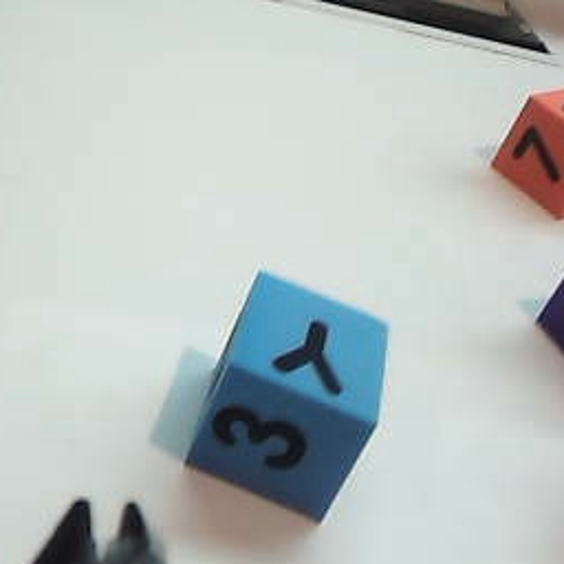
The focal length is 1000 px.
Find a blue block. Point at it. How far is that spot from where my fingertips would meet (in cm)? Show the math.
Where the fingertips would meet: pixel (101, 542), depth ≈ 9.5 cm
Blue block: pixel (285, 426), depth ≈ 31.9 cm
Ahead = object depth - fingertip depth = 31.9 - 9.5 = 22.4 cm
Right of the fingertips ≈ 3.7 cm
Down from the fingertips ≈ 5.3 cm
Distance = sqrt(ahead^2 + right^2 + down^2) = sqrt(22.4^2 + 3.7^2 + 5.3^2) = 23.3 cm
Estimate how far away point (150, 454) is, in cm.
33.9
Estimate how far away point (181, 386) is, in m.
0.368
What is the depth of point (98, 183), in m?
0.454
